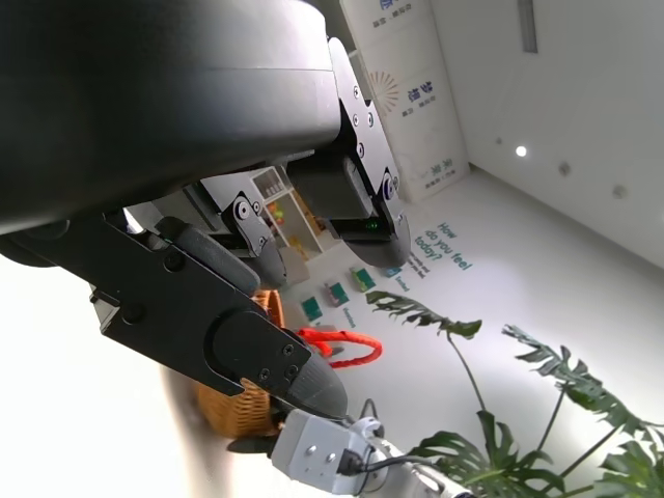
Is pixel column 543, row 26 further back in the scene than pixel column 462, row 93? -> Nope.
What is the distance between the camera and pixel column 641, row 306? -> About 2.56 m.
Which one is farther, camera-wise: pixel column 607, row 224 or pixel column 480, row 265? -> Pixel column 480, row 265.
